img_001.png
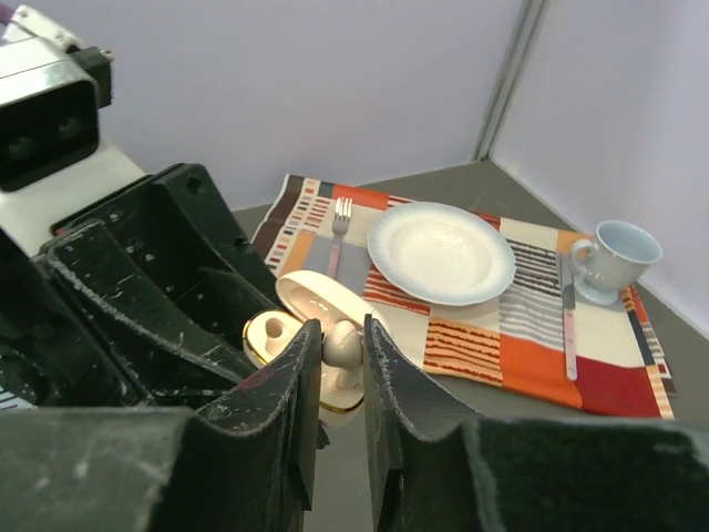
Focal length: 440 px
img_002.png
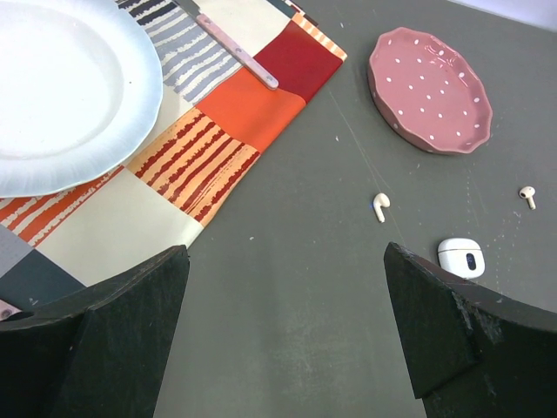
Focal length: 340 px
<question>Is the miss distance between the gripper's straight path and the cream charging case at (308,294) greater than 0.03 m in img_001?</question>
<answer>Nope</answer>
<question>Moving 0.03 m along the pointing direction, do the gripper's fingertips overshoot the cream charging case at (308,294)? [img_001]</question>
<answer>Yep</answer>
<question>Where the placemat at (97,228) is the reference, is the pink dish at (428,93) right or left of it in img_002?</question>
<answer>Right</answer>
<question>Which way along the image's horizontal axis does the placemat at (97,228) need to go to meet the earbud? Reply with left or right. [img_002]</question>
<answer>Right</answer>
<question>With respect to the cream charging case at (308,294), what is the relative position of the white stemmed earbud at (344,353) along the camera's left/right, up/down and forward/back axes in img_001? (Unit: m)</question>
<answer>0.014 m right, 0.019 m down, 0.017 m back</answer>
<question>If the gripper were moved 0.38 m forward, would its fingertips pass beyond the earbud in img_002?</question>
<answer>Yep</answer>
